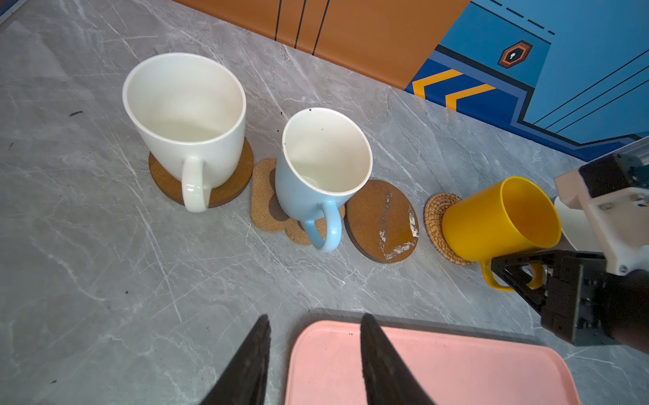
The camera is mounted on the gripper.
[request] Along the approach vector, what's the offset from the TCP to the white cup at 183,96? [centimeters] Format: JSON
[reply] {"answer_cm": 16.4}
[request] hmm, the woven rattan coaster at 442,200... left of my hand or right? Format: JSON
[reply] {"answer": "right"}
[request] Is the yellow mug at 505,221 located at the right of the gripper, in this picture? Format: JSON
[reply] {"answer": true}
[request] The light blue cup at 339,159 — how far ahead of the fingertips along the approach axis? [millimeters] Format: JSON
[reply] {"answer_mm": 176}
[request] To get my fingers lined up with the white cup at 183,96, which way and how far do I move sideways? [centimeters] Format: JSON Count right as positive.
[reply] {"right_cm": -11.8}
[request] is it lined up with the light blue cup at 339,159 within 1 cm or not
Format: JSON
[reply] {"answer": false}
